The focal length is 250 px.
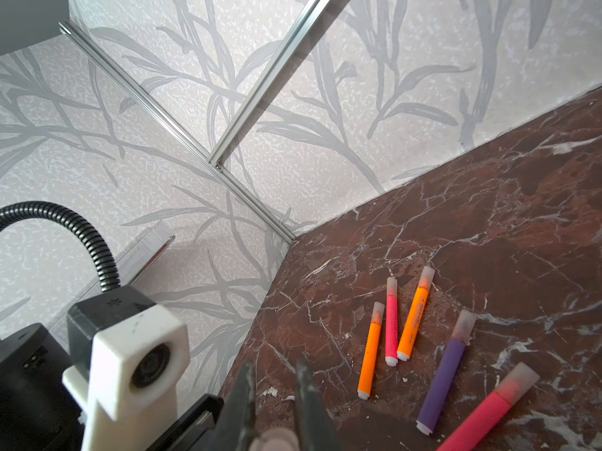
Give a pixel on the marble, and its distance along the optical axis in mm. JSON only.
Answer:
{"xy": [512, 176], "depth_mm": 422}

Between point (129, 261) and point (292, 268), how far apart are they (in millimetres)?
434

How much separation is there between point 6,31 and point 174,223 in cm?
60.2

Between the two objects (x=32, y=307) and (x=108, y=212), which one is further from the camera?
(x=108, y=212)

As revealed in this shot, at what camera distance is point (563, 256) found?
1.003 ft

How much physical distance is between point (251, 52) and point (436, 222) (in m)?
0.52

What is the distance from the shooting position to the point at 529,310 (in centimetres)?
29.3

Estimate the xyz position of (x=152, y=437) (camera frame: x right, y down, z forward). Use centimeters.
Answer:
(-7.9, 10.5, 12.5)

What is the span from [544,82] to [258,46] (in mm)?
527

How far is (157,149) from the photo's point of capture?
0.76m

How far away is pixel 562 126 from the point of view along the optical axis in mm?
421

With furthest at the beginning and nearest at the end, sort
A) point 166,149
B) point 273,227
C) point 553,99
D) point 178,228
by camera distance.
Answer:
point 273,227 → point 166,149 → point 178,228 → point 553,99

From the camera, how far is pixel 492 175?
45.3 cm

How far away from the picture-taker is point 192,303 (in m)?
0.70

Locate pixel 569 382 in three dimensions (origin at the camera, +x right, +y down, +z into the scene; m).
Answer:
(0.220, 0.122, 0.240)

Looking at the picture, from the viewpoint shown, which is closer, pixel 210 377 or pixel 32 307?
pixel 32 307

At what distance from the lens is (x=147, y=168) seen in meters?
0.72

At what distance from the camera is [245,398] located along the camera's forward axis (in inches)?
2.83
